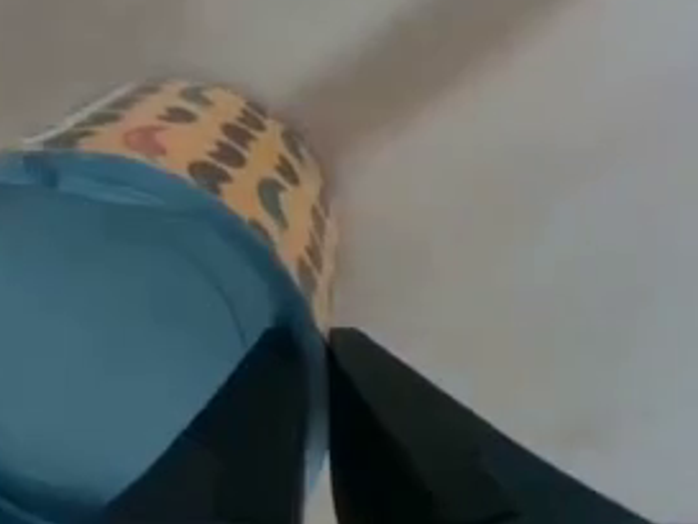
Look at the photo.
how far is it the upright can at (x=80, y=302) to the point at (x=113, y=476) Approx. 1.1 in.
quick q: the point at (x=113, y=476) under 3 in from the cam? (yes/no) No.
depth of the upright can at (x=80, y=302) Approx. 4.6 in.
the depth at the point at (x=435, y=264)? Approx. 6.2 in.
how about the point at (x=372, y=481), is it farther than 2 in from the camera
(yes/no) Yes.
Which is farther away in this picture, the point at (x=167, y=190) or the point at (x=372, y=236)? The point at (x=372, y=236).
